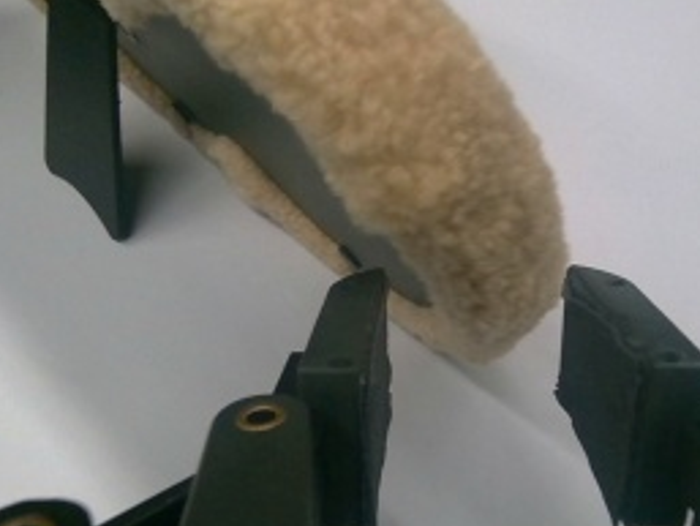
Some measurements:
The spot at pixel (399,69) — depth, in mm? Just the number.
89
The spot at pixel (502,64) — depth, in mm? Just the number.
266
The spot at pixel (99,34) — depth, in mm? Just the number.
181
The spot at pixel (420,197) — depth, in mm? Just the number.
92
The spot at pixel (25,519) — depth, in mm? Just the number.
61
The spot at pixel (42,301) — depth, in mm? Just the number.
198
